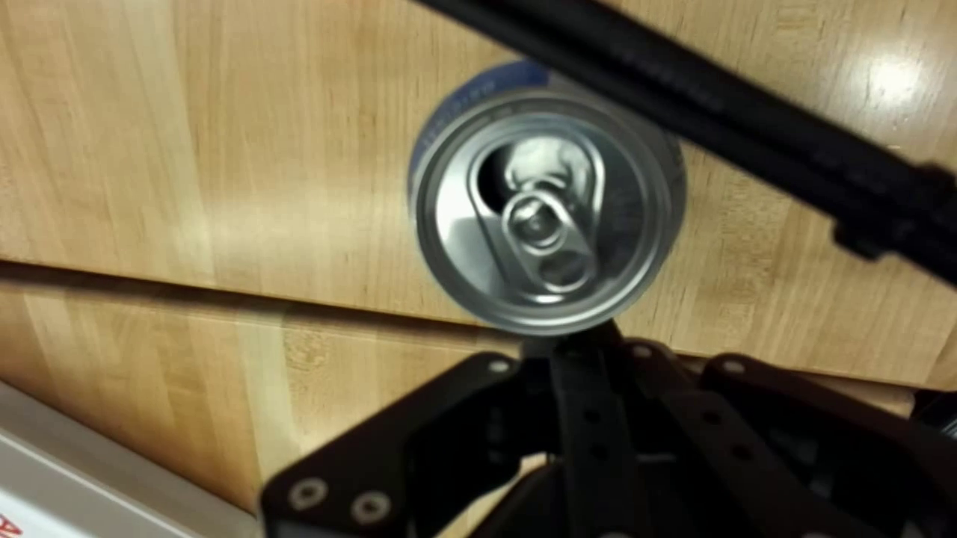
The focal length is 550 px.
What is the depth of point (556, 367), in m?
0.122
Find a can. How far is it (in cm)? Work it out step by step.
Position in the image: (546, 172)
Opposite edges: (415, 144), (658, 268)
Size in pixels = √((658 − 415)² + (268 − 144)²) = 273 px
True size ≈ 5.7 cm
Distance = focal length × true size ÷ size in pixels = 550 × 5.7 ÷ 273 = 11.5 cm
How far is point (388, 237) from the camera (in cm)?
26.0
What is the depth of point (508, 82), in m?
0.106
